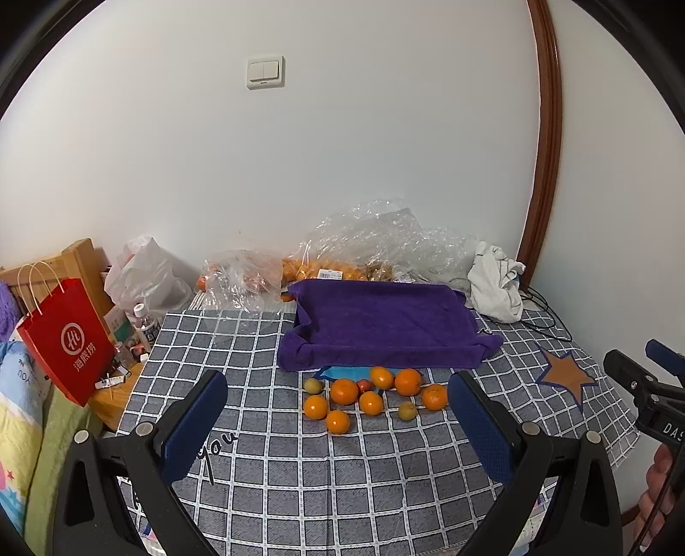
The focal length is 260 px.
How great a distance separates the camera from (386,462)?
0.277 meters

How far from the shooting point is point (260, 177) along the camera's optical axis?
0.578 meters

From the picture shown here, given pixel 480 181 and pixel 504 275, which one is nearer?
pixel 504 275

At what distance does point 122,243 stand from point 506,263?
110.0 cm

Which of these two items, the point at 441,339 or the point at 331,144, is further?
the point at 331,144

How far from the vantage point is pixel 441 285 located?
572 millimetres

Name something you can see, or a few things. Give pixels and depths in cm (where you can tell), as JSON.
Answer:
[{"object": "crumpled white cloth", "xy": [497, 287], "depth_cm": 51.1}, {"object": "grey checked cloth", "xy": [300, 471], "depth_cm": 26.5}, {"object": "purple towel-lined tray", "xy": [381, 325], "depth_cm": 50.3}, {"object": "red paper bag", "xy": [64, 338]}]

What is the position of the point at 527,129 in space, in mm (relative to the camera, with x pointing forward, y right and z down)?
(507, 560, -496)

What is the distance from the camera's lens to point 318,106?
49.5cm

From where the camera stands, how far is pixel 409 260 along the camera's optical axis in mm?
636

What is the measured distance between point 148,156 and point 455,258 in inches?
34.84

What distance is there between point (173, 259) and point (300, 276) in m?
0.411

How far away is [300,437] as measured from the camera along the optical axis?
30.9 centimetres

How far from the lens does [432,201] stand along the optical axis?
637mm

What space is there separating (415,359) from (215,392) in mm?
369

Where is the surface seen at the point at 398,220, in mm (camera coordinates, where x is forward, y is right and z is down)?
(642, 155, -195)

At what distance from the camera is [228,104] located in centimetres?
46.6

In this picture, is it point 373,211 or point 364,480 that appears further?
point 373,211
